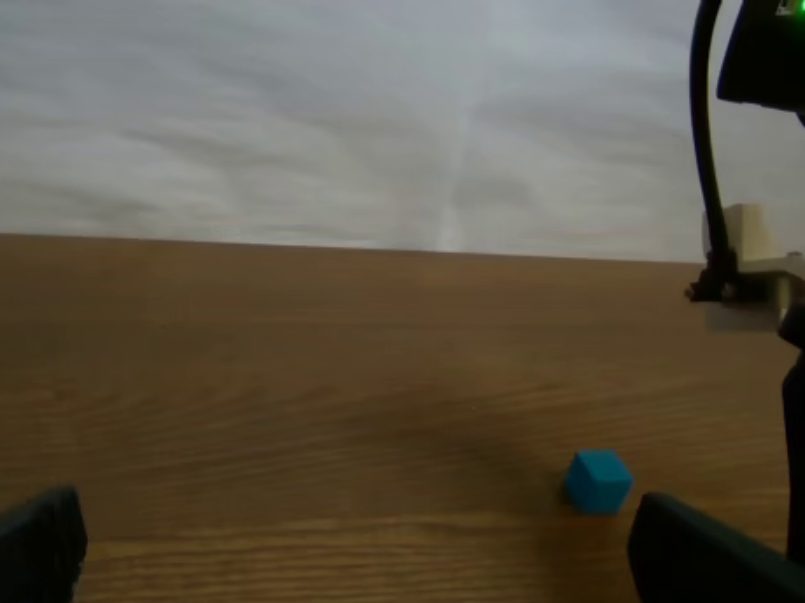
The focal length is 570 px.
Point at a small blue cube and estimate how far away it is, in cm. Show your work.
Pixel: (598, 479)
Edges: (599, 449), (599, 512)
Apparent size = 512 - 449 = 63 px
Actual size ~ 3.8 cm
Depth = focal length * actual size / apparent size = 570 * 3.8 / 63 = 34.4 cm
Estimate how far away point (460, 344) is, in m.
0.503
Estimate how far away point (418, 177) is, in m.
0.633
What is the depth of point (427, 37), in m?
0.558
